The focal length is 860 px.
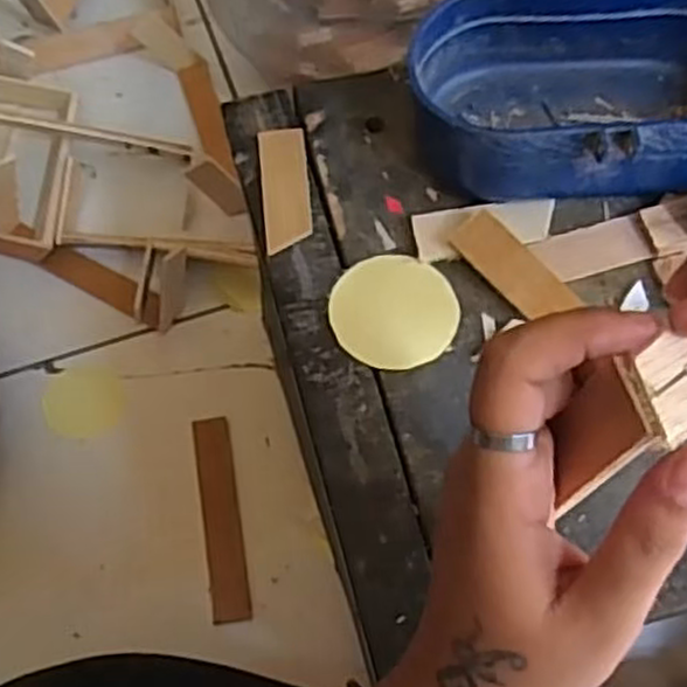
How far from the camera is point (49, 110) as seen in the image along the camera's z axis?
2.243 feet

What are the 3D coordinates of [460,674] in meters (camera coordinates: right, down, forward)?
(0.032, 0.091, 0.225)

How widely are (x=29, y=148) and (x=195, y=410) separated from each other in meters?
0.26

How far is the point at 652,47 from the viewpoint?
0.42m

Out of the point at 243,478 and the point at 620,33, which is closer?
the point at 620,33

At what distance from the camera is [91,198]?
0.67 metres

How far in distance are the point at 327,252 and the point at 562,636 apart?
21.9 cm

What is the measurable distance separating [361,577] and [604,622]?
0.423 feet

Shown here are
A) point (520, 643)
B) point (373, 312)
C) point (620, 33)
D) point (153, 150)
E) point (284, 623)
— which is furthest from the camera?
point (153, 150)

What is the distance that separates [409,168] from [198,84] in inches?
13.65

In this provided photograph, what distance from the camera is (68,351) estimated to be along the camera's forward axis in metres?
0.60

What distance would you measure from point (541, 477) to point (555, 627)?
3.9 centimetres

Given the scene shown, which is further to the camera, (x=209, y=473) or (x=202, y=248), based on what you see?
(x=202, y=248)

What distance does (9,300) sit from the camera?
598mm

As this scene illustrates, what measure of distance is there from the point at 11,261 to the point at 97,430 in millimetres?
136

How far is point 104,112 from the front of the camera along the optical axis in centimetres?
69.5

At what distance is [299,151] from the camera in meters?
0.41

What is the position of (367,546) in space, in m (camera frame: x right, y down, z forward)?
(0.009, 0.079, 0.324)

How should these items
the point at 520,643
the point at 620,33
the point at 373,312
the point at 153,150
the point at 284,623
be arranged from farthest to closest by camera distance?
the point at 153,150 > the point at 284,623 > the point at 620,33 > the point at 373,312 > the point at 520,643

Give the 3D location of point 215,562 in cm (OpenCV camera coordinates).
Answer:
(-7.9, 13.6, 51.9)

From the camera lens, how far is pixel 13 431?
1.854ft

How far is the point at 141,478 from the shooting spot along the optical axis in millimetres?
548

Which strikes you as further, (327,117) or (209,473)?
(209,473)
